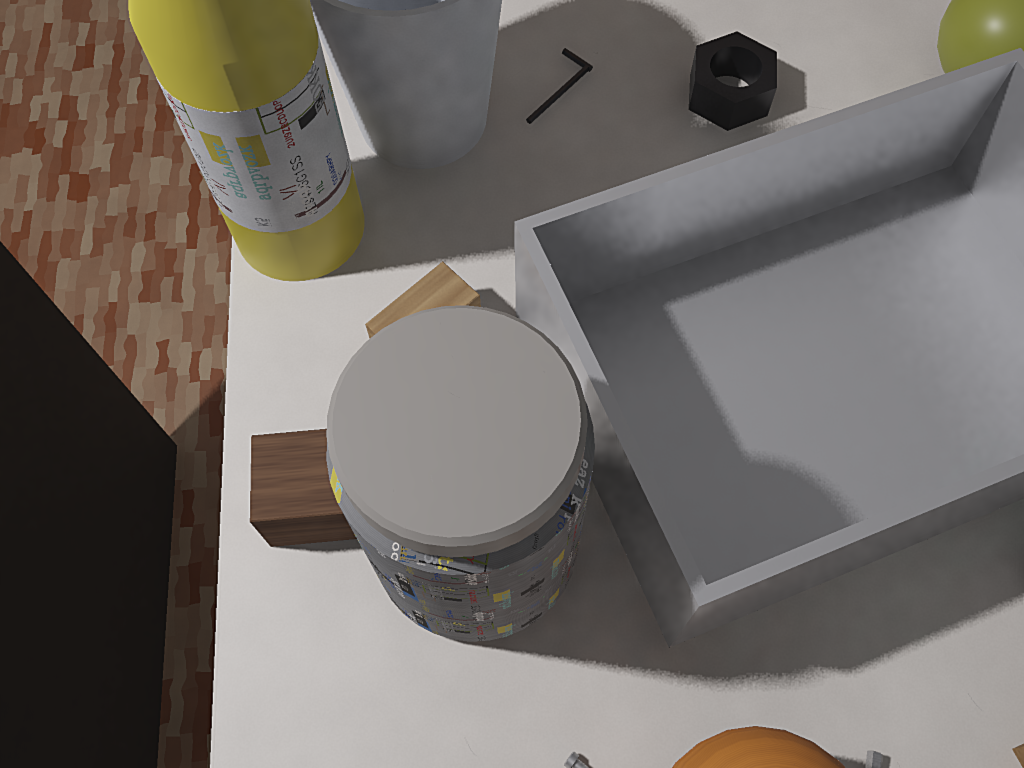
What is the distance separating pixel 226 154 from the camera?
0.371 meters

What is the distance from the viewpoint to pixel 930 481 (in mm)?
407

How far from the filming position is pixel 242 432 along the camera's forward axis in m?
0.423

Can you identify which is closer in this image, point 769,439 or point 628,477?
point 628,477

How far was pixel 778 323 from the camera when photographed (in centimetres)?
43.8

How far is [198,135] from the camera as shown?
366 millimetres

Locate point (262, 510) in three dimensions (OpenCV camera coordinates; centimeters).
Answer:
(-9.3, 4.7, 37.2)

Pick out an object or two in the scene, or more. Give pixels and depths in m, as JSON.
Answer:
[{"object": "nut", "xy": [739, 65], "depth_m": 0.492}, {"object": "bin", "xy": [799, 342], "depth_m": 0.434}]

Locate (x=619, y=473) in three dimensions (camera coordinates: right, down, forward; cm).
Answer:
(3.8, 3.2, 35.9)

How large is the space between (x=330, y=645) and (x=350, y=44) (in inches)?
9.25

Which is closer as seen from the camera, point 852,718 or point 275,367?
point 852,718

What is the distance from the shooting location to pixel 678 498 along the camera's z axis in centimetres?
40.5

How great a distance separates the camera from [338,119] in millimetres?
400

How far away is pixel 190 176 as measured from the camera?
124.2cm

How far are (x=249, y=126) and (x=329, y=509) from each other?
0.464 feet

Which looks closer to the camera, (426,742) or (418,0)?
(426,742)

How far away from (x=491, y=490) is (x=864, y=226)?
0.878 ft

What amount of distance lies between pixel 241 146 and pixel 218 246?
34.39 inches
